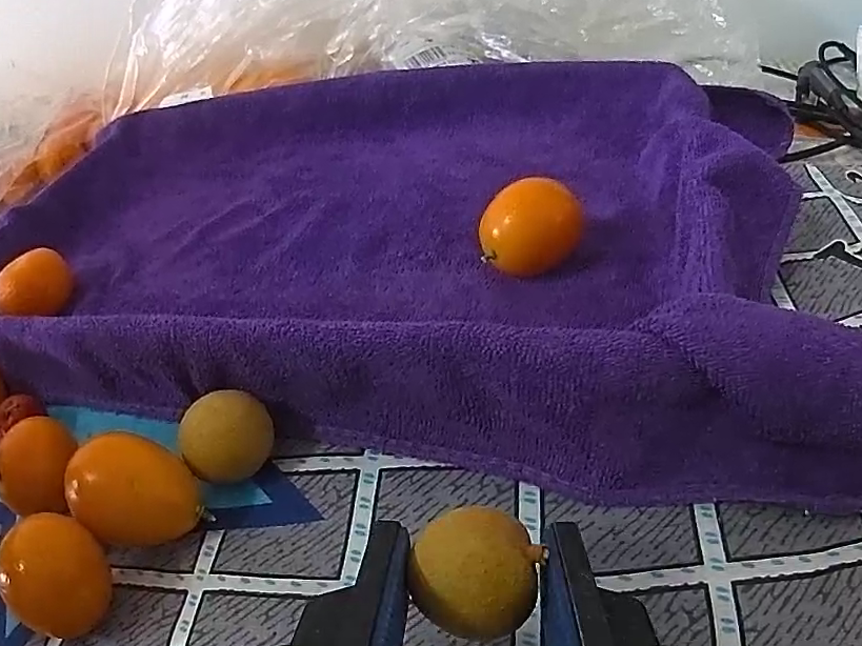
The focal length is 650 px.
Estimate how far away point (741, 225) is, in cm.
18.5
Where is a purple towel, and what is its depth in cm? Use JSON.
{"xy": [358, 208], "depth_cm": 26.8}
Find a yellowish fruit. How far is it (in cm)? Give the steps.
Position in the image: (476, 571)
Opposite edges: (464, 638), (481, 506)
Apparent span = √((481 - 464)² + (638 - 506)²) = 133 px
Physical span ≈ 2.3 cm
Distance from the camera = focal length · physical span / apparent span = 650 · 2.3 / 133 = 11.2 cm
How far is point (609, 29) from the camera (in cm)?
35.3
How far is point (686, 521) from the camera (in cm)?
14.5
